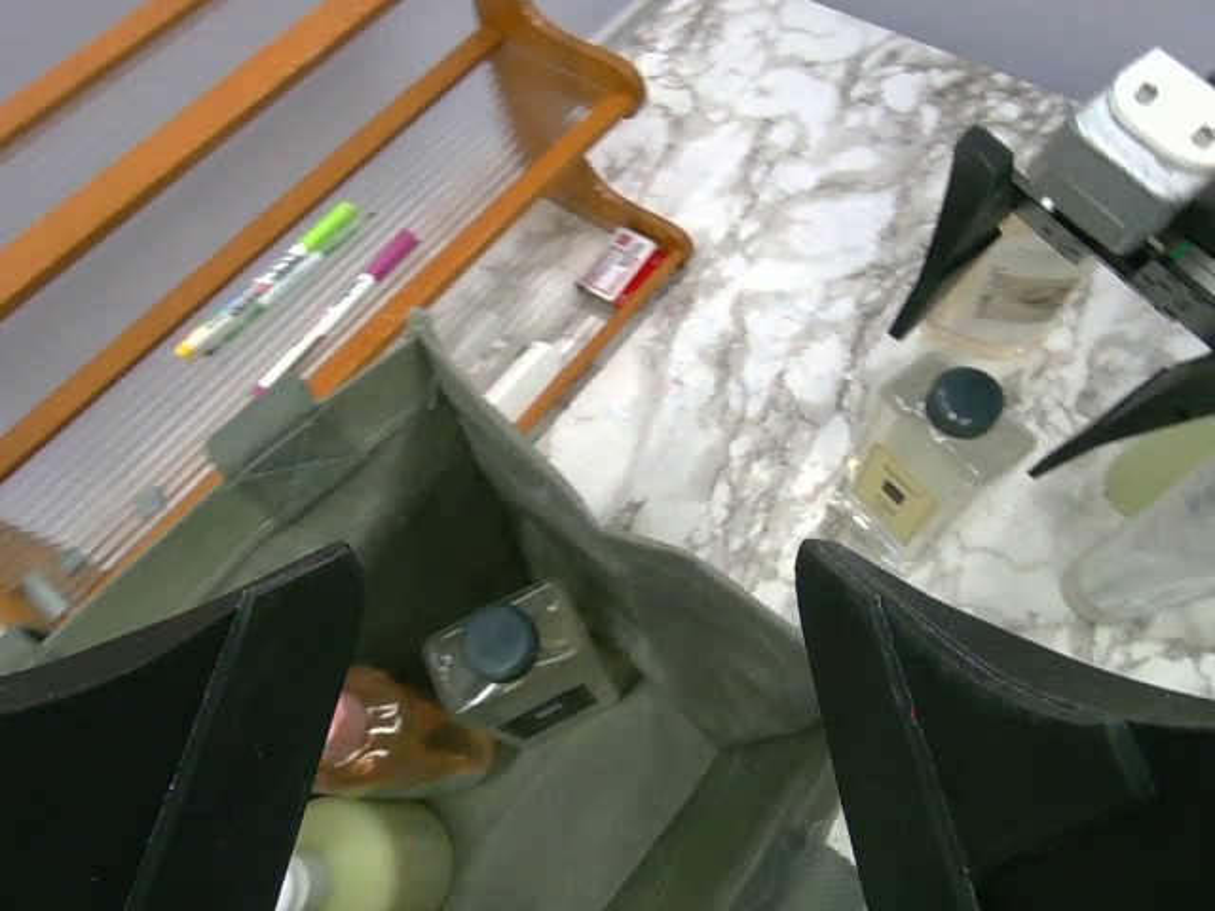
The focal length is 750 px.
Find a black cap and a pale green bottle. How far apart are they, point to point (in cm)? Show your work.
Black cap: pixel (507, 655), depth ≈ 33.1 cm
Pale green bottle: pixel (371, 853), depth ≈ 35.9 cm
Offset in the image plane ≈ 12.6 cm
Depth offset = 35.9 − 33.1 = 2.8 cm
Straight-line distance = √(offset in the image plane² + depth offset²) = √(12.6² + 2.8²) = 12.9 cm
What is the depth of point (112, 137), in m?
0.42
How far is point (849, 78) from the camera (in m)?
0.72
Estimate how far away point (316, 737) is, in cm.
12.6
